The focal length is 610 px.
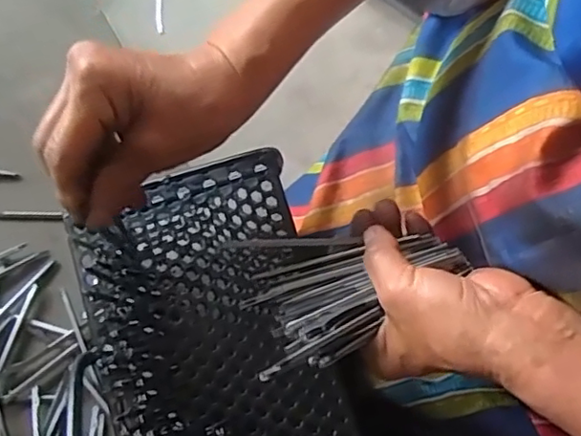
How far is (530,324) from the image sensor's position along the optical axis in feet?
0.949

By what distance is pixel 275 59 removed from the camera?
336 mm

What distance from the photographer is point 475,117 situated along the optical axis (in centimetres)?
34.1

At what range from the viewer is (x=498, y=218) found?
1.049 ft

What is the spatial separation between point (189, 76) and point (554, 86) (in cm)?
18.3

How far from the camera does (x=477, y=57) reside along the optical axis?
0.360 meters

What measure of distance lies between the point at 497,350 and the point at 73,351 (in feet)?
1.086

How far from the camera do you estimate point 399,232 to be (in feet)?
1.224

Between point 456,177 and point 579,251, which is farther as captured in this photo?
point 456,177

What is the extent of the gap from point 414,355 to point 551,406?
7.1 centimetres

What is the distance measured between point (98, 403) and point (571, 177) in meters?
0.370

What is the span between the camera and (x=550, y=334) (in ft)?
0.943

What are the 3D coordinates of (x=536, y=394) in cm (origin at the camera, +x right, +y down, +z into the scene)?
(11.7, 8.4, 28.1)

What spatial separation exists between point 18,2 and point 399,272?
1.440 feet

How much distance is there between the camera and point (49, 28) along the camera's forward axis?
21.41 inches

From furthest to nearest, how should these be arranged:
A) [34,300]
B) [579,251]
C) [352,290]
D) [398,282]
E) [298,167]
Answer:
[298,167]
[34,300]
[352,290]
[398,282]
[579,251]

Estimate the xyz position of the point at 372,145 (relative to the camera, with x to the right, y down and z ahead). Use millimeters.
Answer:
(66, -58, 486)

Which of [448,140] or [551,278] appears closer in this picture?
[551,278]

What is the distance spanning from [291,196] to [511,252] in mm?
283

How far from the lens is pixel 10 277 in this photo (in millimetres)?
492

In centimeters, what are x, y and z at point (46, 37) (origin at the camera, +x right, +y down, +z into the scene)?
(-21.2, -15.7, 54.2)

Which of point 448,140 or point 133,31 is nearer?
point 448,140

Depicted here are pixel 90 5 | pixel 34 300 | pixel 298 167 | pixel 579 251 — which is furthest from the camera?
pixel 298 167
